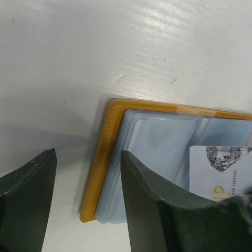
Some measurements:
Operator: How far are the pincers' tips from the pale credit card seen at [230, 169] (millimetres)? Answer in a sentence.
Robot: The straight-line distance between the gripper tips and the pale credit card seen at [230, 169] is 110 millimetres.
